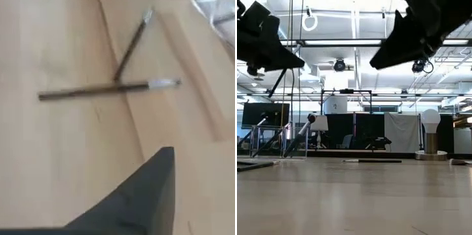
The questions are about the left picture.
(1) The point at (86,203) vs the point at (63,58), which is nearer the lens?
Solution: the point at (86,203)
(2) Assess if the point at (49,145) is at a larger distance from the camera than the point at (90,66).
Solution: no
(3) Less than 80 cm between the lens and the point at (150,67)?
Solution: yes
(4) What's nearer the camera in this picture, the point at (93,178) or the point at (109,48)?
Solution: the point at (93,178)
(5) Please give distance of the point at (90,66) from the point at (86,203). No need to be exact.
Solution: 15 cm
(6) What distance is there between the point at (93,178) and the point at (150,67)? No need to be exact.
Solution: 14 cm
